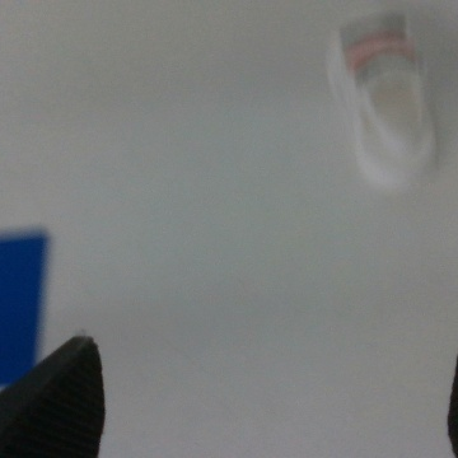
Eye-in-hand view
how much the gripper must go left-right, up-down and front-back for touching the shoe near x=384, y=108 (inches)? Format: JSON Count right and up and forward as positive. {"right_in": 3.0, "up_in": 0.9, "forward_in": 9.6}
